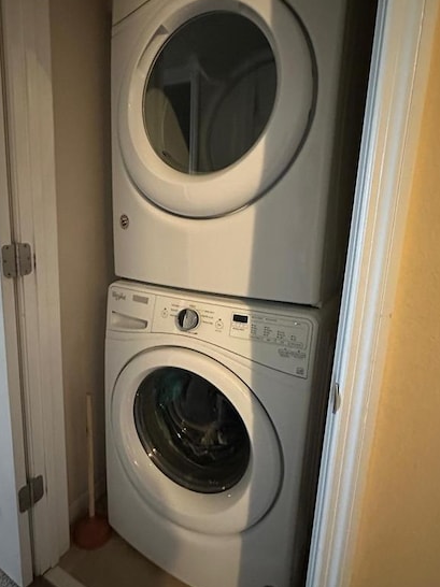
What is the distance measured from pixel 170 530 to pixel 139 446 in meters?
0.25

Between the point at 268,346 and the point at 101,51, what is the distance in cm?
107

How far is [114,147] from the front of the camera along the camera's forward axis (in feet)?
3.53

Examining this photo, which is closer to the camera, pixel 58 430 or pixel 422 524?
pixel 422 524

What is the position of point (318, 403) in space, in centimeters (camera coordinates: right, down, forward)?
(23, 26, 99)

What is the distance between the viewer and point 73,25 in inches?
43.0

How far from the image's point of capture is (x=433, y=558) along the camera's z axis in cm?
72

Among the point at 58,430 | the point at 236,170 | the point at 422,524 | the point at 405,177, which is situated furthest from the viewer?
the point at 58,430

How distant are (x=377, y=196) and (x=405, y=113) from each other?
0.11m

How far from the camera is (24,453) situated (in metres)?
1.09

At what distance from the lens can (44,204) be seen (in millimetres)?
1008

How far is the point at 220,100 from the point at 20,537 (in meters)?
1.37

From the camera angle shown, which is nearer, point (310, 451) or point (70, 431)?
point (310, 451)

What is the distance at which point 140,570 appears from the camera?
1292 mm

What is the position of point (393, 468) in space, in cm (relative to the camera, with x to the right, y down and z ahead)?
(28, 28, 69)

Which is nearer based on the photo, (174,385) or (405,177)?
(405,177)

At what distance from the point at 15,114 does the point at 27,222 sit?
265mm

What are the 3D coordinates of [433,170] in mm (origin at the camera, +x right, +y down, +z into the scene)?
(291, -174, 579)

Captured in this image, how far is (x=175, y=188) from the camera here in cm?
97

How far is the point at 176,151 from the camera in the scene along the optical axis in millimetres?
1071

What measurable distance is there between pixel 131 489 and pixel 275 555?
18.0 inches

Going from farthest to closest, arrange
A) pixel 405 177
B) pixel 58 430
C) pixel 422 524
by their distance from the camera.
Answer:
pixel 58 430, pixel 422 524, pixel 405 177

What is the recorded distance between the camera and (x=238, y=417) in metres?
1.15
